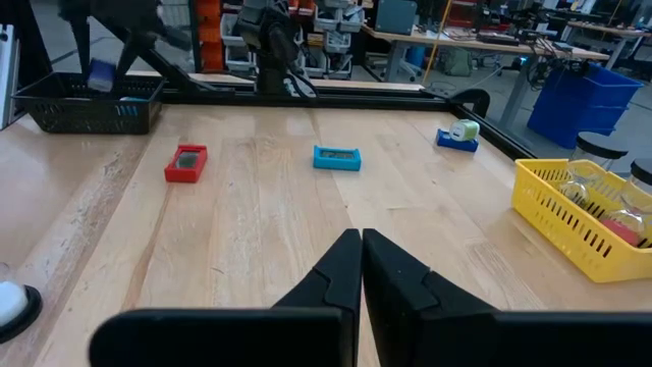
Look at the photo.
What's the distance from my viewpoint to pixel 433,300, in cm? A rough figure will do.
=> 6 cm
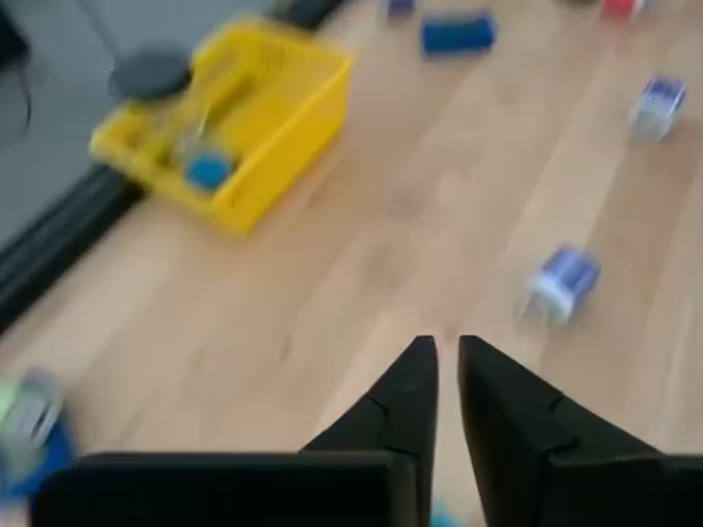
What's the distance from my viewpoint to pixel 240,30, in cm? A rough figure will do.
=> 37 cm
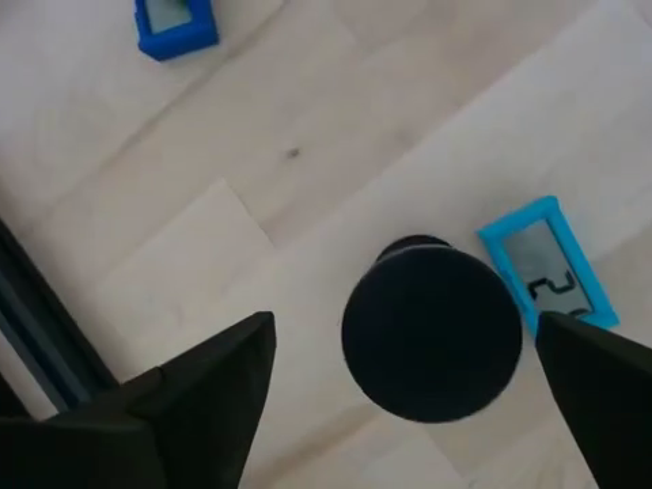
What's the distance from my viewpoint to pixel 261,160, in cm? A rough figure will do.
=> 22 cm
